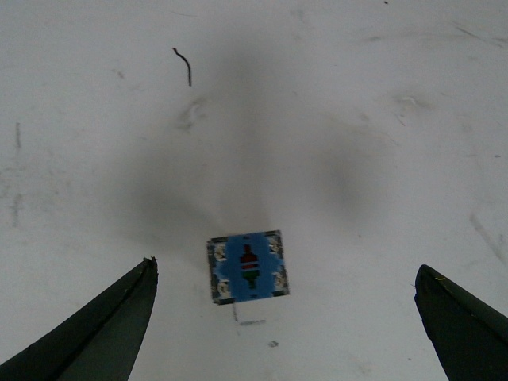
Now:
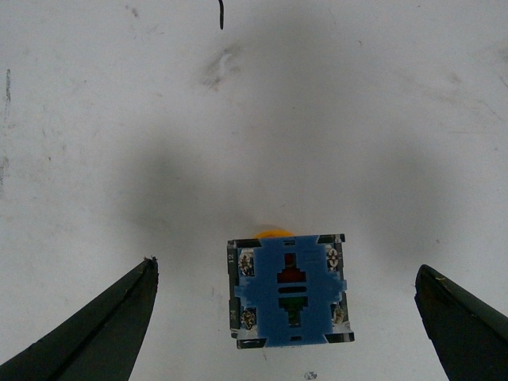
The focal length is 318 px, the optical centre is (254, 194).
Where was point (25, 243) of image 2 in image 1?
[40, 262]
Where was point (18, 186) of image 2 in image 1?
[31, 217]
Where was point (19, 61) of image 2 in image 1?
[26, 116]
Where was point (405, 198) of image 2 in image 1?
[334, 206]
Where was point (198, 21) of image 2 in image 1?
[171, 80]
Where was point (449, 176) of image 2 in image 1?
[365, 188]
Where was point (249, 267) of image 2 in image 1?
[222, 255]
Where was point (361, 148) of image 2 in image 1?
[300, 171]
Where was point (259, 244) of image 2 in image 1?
[227, 240]
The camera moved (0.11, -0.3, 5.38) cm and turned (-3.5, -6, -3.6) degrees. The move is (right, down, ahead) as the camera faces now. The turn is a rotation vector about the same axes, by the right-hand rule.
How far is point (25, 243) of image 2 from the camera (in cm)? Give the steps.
In image 1: (40, 262)
Lens distortion: small
Without the rotation = (40, 262) rotated by (3.5, 6, 3.6) degrees = (84, 227)
Parallax in x = 84 − 25 = 59 px
Pixels from centre = 84 − 254 = -170 px
Depth = (focal length × move right − pixels from centre × move ahead) / parallax = (318 × 0.11 − (-170) × 5.38) / 59 = (34.98 − (-914.6)) / 59 = 949.58 / 59 = 16.1 cm
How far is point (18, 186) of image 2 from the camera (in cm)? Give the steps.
In image 1: (31, 217)
Lens distortion: small
Without the rotation = (31, 217) rotated by (3.5, 6, 3.6) degrees = (77, 185)
Parallax in x = 77 − 18 = 59 px
Pixels from centre = 77 − 254 = -177 px
Depth = (focal length × move right − pixels from centre × move ahead) / parallax = (318 × 0.11 − (-177) × 5.38) / 59 = (34.98 − (-952.26)) / 59 = 987.24 / 59 = 16.7 cm
